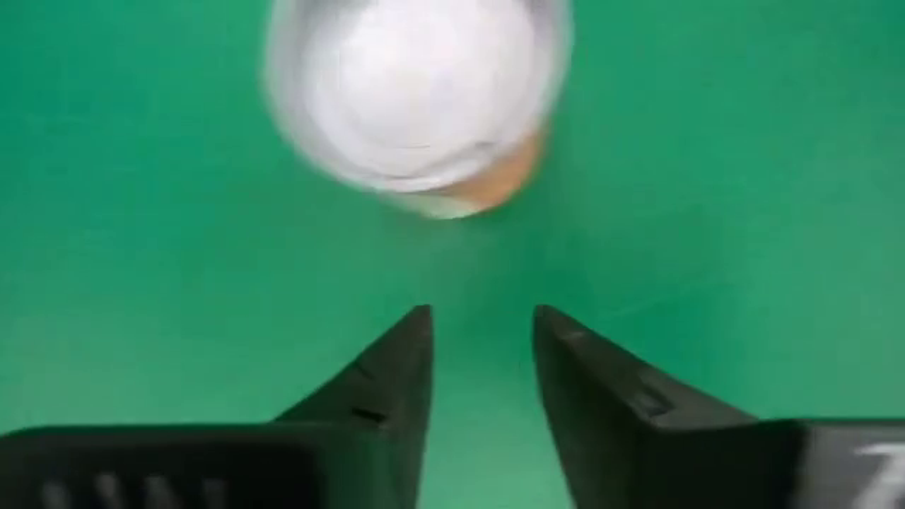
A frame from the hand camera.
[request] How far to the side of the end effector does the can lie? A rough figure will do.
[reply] Best guess: 2 centimetres to the left.
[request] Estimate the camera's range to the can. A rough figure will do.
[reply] Around 10 centimetres.
